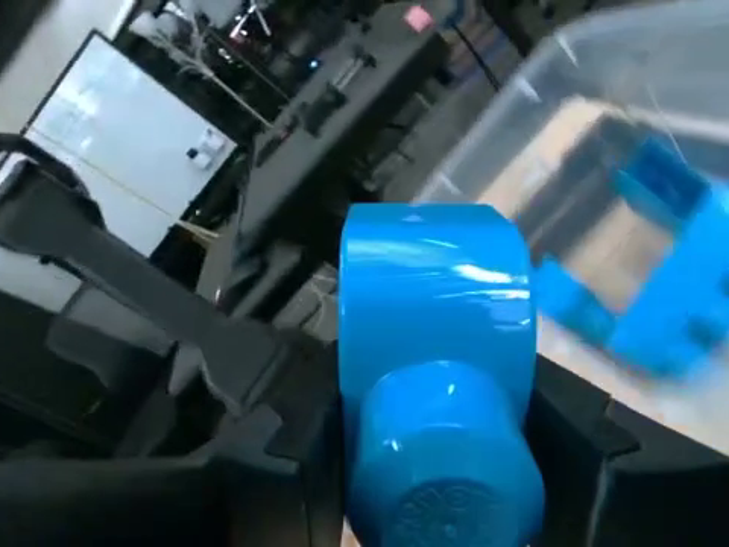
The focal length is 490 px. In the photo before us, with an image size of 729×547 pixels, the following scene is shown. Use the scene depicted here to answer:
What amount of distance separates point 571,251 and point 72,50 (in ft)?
10.295

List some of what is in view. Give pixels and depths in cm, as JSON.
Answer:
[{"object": "blue block", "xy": [441, 357], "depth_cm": 7.9}]

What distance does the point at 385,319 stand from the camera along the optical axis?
0.080 m

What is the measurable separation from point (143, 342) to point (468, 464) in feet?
8.683

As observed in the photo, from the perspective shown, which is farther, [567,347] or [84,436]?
[84,436]

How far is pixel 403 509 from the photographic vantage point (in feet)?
0.215

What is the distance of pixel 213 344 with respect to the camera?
0.415m

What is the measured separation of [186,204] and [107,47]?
2.838 ft

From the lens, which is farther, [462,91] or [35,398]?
[462,91]

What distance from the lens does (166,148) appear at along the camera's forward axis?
2.717m

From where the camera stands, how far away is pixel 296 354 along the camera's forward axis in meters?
0.415

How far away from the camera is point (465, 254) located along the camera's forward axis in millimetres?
82

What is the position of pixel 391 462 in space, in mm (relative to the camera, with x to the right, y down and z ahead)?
(4, 25, 66)

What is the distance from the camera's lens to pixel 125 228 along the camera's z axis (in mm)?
2866

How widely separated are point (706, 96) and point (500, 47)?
9.711 ft

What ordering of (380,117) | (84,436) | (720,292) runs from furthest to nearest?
(84,436)
(380,117)
(720,292)

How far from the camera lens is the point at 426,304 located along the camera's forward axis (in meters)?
0.080

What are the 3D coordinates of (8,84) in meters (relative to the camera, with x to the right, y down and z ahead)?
(-1.915, -1.017, 2.697)
